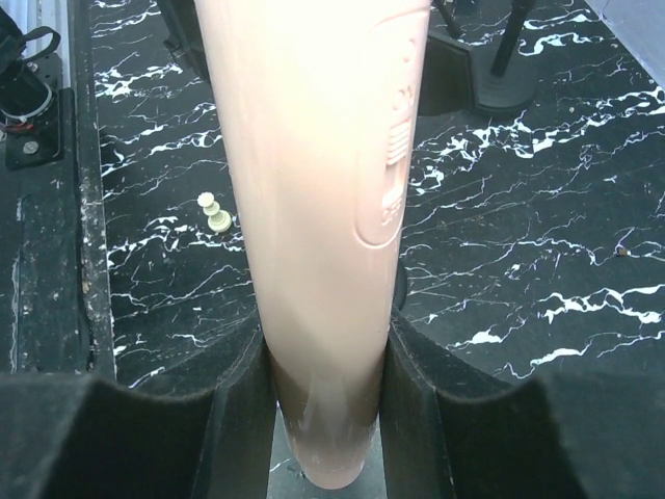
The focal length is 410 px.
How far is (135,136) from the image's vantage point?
1.710 feet

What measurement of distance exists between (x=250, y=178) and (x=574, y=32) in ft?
2.189

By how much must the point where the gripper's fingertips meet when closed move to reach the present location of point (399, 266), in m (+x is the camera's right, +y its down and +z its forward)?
(0.071, -0.006, 0.280)

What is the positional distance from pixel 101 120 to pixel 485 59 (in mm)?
514

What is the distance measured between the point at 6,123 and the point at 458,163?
584 millimetres

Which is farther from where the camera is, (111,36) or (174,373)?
(111,36)

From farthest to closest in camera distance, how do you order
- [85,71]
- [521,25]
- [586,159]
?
[85,71], [586,159], [521,25]

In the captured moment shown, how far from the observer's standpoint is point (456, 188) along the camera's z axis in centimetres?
46.4

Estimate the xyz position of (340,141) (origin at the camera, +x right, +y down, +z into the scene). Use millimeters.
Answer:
(1, -16, 57)

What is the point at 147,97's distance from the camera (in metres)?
0.549

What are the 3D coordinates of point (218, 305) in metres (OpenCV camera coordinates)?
(-0.119, 0.053, 0.423)

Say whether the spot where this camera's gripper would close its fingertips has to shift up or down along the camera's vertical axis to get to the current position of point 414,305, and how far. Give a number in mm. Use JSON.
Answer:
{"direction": "down", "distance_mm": 32}

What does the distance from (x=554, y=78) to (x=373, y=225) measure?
0.579 m

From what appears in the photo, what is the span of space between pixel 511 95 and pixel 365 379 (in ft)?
1.648

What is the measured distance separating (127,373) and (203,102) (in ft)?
1.149

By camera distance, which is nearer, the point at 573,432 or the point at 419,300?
the point at 573,432

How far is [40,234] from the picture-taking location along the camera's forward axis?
473 mm

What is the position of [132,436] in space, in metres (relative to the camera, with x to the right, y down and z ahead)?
(-0.020, 0.018, 0.040)

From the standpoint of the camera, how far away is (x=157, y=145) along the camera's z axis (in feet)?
1.685

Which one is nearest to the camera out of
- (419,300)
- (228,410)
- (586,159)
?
(228,410)

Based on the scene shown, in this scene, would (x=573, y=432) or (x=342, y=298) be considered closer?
(x=573, y=432)

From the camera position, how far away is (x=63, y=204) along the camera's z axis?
0.490 metres

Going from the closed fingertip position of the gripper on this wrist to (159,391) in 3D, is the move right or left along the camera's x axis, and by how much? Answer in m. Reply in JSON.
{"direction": "left", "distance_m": 0.027}

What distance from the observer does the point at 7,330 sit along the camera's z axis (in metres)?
0.423

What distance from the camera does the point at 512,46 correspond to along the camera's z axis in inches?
18.34

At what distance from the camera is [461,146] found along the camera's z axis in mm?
487

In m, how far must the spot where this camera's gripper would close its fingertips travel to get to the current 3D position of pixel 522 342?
0.310
